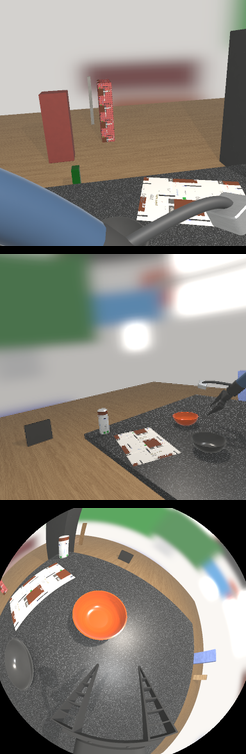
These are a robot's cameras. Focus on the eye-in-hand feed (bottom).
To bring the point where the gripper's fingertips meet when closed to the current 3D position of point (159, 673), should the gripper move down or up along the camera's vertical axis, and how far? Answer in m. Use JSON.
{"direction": "down", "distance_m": 0.095}

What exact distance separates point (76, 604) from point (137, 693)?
30.3cm

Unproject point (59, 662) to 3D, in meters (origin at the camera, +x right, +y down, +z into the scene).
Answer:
(-0.158, 0.079, 0.154)

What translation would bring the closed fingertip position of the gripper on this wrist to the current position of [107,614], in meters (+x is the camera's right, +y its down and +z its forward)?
(-0.036, -0.110, 0.101)

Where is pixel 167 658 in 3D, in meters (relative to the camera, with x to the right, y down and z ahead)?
(0.180, 0.111, 0.286)

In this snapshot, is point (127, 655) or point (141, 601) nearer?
point (127, 655)

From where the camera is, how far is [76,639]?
189 millimetres

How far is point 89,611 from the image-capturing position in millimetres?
216

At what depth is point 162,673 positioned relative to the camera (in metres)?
0.26

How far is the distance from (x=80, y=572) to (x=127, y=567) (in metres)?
2.04

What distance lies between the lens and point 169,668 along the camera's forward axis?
0.906ft

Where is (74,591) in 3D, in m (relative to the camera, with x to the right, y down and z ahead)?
(-0.161, -0.132, 0.218)

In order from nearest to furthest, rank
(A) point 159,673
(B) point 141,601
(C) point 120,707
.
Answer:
(C) point 120,707, (A) point 159,673, (B) point 141,601

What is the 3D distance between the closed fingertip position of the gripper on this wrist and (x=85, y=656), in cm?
10.0

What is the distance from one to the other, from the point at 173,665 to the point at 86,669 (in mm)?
334

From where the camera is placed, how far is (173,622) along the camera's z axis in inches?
14.54

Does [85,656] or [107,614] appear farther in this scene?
[107,614]

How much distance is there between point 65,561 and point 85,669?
0.49m

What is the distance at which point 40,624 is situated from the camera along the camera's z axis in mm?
152

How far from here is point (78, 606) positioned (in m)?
0.18

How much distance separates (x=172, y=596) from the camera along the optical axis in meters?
2.14

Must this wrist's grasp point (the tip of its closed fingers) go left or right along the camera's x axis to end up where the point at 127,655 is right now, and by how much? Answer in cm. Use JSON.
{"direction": "right", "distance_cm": 2.3}

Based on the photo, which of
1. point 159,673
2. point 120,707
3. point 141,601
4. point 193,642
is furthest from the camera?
point 193,642

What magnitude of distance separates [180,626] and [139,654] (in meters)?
0.33

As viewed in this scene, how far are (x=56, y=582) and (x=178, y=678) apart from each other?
0.67m

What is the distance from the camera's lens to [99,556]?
147.3 centimetres

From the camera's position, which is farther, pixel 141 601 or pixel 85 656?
pixel 141 601
